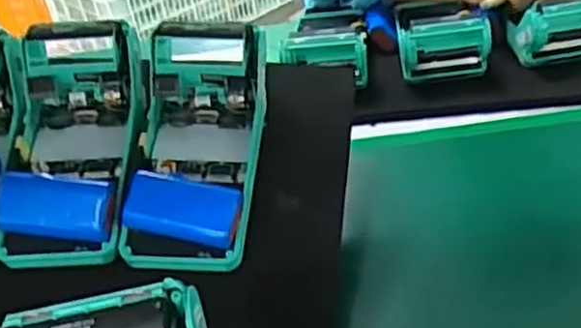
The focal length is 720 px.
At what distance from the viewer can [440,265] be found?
1020 millimetres

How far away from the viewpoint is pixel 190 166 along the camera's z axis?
18.27 inches

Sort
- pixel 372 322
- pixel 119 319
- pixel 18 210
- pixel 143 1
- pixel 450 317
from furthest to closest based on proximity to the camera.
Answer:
1. pixel 143 1
2. pixel 450 317
3. pixel 372 322
4. pixel 18 210
5. pixel 119 319

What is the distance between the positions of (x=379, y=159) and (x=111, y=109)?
566 millimetres

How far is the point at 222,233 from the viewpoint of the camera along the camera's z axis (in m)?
0.415

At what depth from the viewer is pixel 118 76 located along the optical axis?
0.486m

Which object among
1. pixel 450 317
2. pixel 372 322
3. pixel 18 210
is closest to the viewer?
pixel 18 210

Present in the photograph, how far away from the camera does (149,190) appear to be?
0.430 meters

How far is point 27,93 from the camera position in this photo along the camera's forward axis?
48.9cm

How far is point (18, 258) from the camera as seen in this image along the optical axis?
1.430 ft

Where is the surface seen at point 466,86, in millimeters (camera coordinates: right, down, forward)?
(164, -72, 667)

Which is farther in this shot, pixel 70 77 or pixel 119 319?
pixel 70 77

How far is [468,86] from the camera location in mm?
666

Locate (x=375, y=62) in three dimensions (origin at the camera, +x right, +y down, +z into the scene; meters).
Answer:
(0.083, -0.099, 0.694)

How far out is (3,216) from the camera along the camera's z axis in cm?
42.8

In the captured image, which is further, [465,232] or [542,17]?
[465,232]

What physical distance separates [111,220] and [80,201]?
0.069ft

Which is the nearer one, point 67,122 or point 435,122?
point 67,122

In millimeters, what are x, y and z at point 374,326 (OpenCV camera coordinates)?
(54, 105, 465)

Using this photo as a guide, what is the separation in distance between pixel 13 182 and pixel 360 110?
1.095 ft

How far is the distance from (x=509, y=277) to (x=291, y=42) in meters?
0.565

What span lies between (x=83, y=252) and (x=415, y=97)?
1.168ft

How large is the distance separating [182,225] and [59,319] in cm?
16.0
